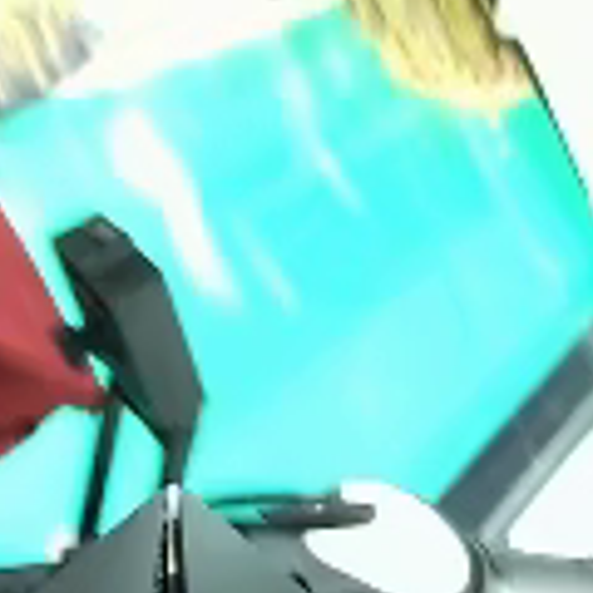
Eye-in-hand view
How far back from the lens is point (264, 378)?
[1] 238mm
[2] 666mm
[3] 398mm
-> [2]
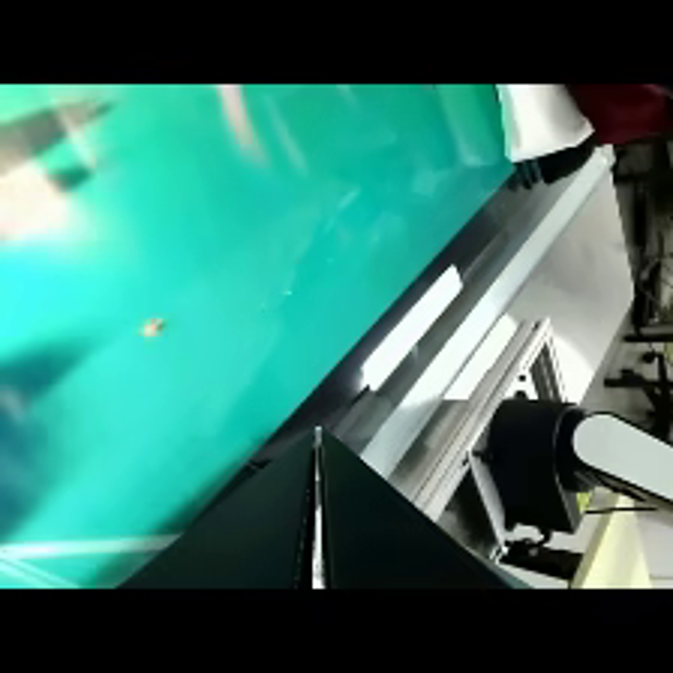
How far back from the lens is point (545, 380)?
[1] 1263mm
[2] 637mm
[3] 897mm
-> [3]
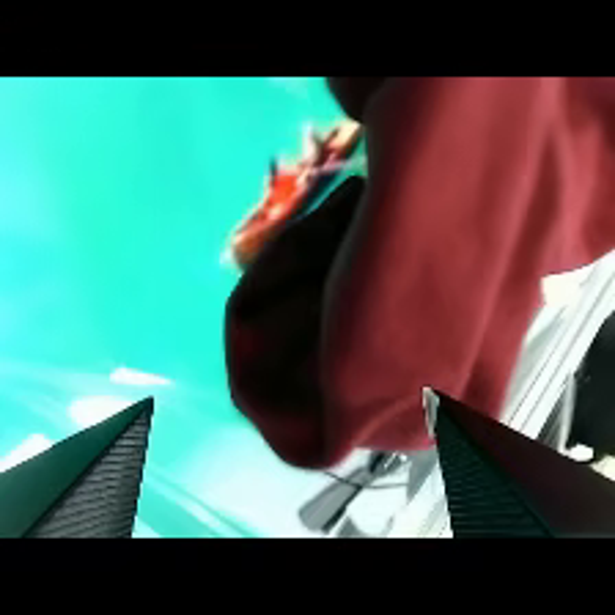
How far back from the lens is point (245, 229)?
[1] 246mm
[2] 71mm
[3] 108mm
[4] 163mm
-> [1]
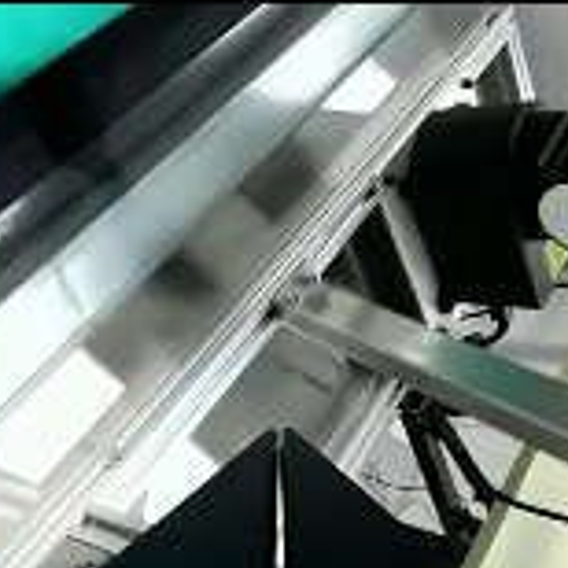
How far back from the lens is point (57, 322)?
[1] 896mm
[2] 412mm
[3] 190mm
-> [2]
